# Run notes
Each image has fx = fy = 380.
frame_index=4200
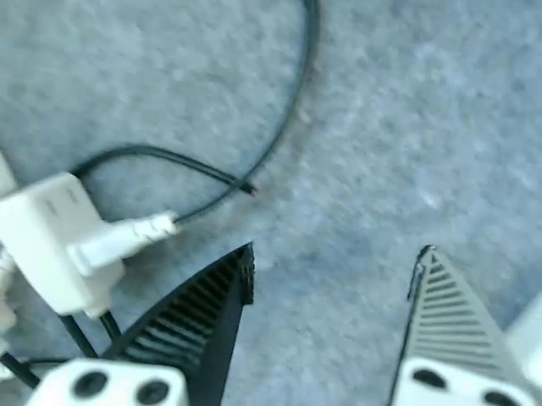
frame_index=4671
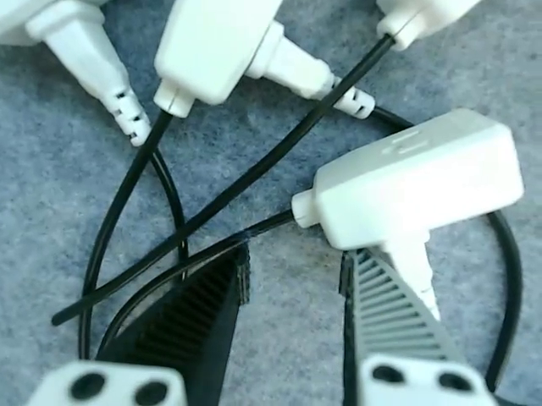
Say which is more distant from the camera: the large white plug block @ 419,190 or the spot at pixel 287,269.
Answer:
the spot at pixel 287,269
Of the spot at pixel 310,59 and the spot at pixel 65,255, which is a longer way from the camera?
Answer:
the spot at pixel 65,255
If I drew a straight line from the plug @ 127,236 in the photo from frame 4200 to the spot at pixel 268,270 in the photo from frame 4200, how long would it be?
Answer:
5.6 centimetres
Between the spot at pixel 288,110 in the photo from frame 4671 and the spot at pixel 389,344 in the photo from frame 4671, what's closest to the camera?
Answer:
the spot at pixel 389,344 in the photo from frame 4671
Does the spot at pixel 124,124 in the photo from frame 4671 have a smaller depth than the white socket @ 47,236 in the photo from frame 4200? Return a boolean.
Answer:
true
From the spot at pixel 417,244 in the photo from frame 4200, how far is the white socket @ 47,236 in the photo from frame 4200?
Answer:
13.7 centimetres
